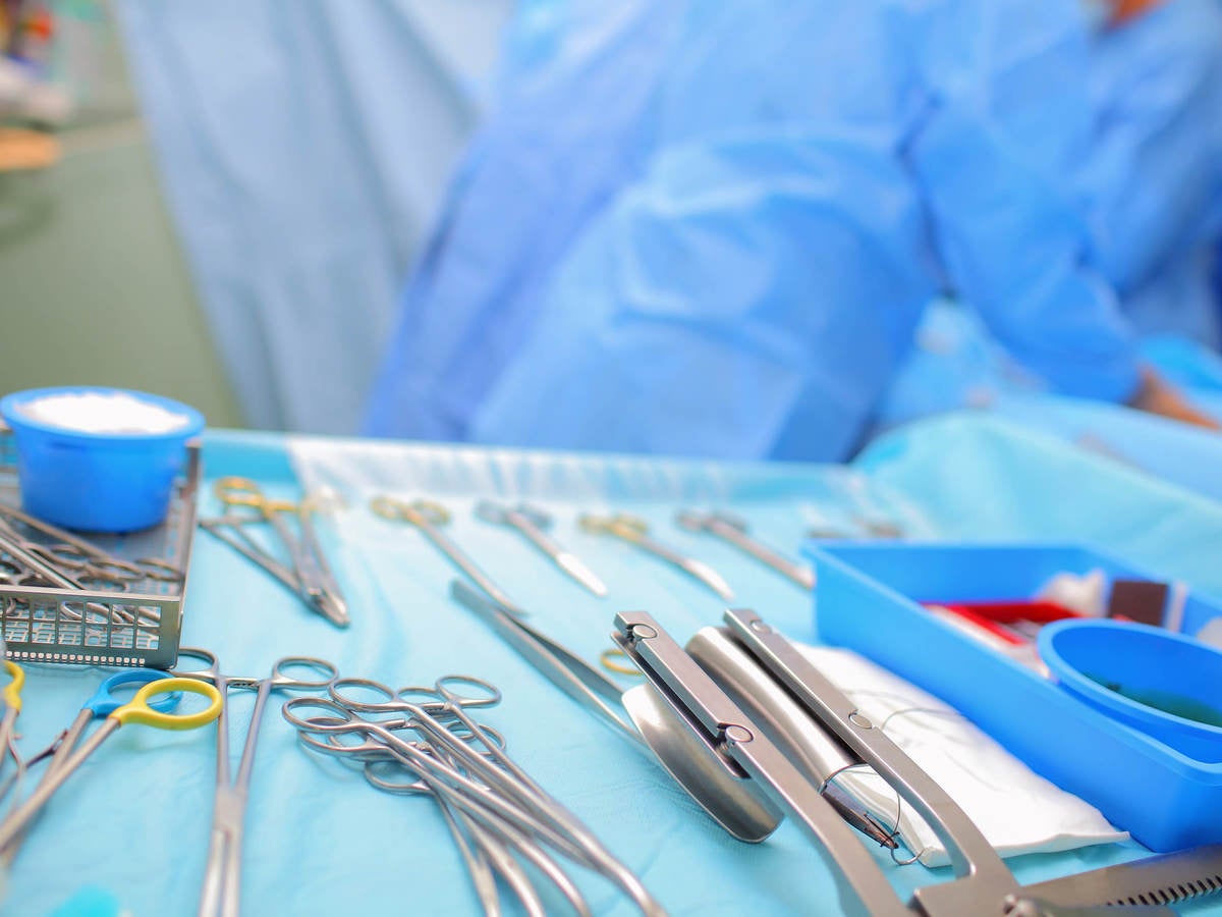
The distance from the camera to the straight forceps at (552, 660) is 73.1 cm.
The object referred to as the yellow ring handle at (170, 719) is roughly 5.3 cm long.
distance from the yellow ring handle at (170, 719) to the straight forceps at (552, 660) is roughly 20.1 cm
